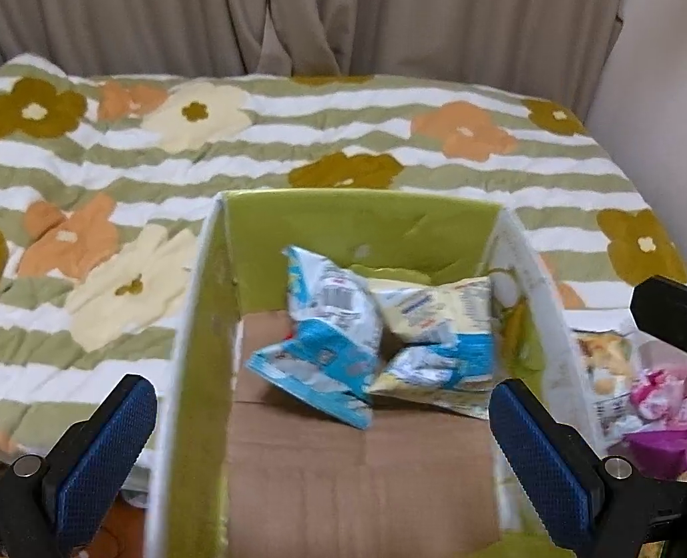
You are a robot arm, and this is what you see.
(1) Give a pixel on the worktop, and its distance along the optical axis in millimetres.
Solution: Not in the image
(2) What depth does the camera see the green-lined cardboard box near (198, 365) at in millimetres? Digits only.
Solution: 242
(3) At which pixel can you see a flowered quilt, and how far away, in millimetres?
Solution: (138, 205), 727 mm
